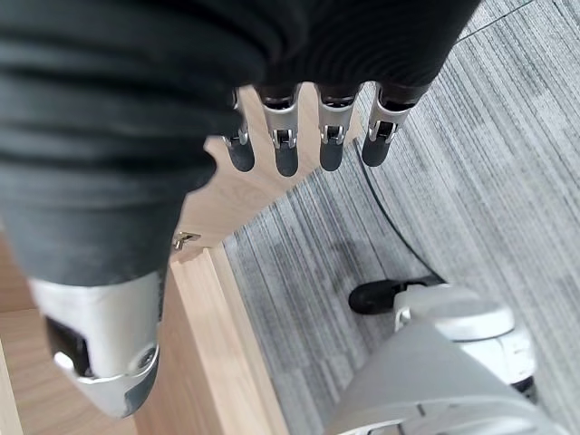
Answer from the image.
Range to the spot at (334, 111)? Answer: Maybe 13.5 centimetres.
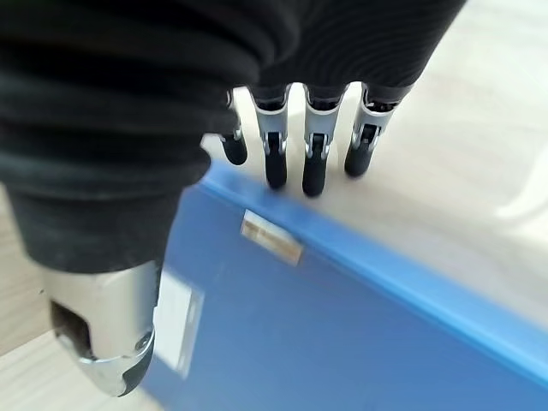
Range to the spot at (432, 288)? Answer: Maybe 12.5 centimetres.
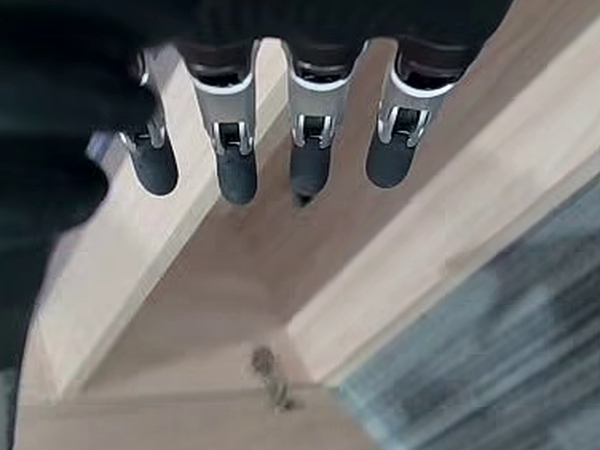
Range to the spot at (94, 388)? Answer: Maybe 44.4 centimetres.
